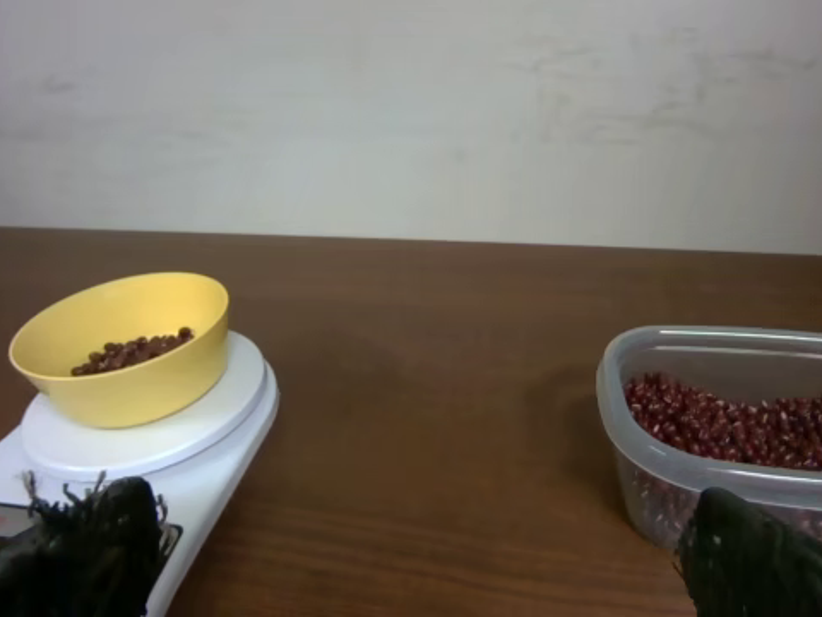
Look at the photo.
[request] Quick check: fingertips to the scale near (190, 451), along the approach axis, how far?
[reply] Approximately 17.2cm
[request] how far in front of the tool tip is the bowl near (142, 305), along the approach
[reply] Approximately 27.2cm
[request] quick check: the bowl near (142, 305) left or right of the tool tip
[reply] Left
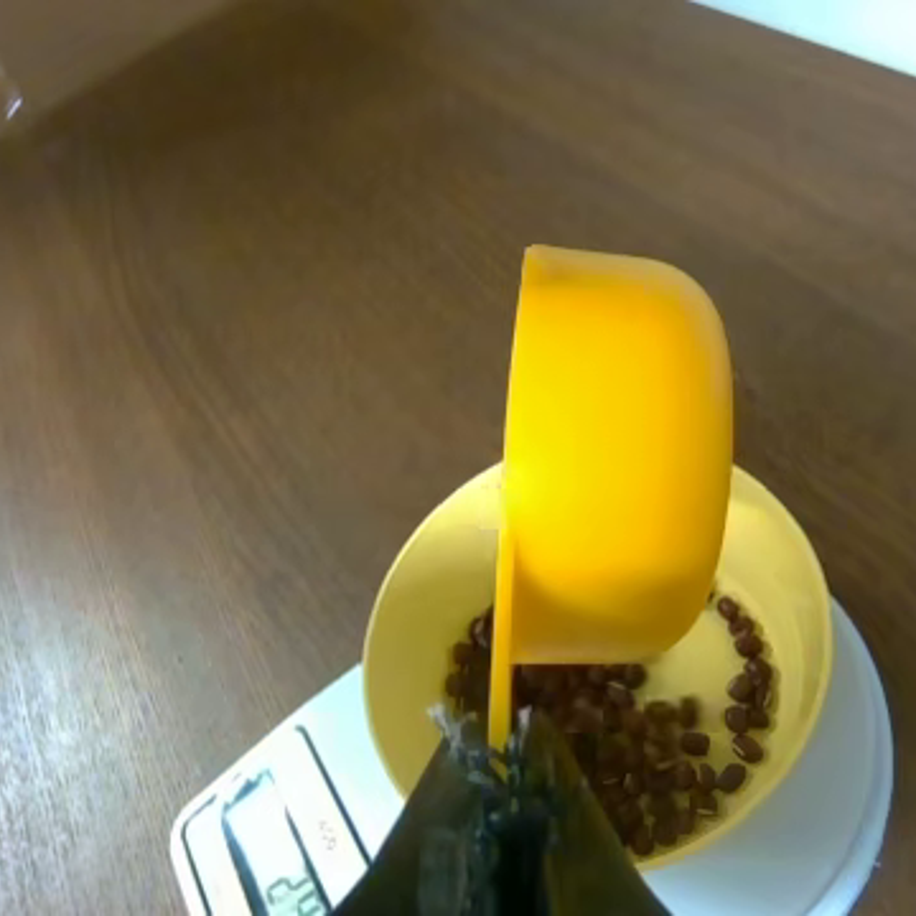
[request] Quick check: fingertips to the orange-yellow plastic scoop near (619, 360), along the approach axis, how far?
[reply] Approximately 2.8cm
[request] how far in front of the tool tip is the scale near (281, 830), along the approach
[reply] Approximately 12.0cm
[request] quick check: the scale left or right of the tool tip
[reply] Left
